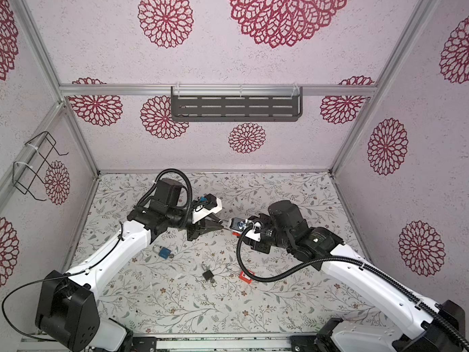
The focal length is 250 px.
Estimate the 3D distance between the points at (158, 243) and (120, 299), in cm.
23.8
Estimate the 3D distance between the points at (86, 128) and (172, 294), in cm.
77.3
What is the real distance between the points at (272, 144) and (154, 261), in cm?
73.5
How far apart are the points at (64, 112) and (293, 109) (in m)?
0.873
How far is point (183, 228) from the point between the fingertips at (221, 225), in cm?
12.3
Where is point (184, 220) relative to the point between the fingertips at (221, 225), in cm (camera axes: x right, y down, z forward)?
-10.3, -2.2, -7.3
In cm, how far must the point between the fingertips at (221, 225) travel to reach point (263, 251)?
14.0
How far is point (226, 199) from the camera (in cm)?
113.9
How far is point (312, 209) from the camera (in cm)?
109.7
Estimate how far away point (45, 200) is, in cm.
75.9
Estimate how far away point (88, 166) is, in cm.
120.9
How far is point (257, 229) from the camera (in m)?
0.642
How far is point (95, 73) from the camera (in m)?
0.905
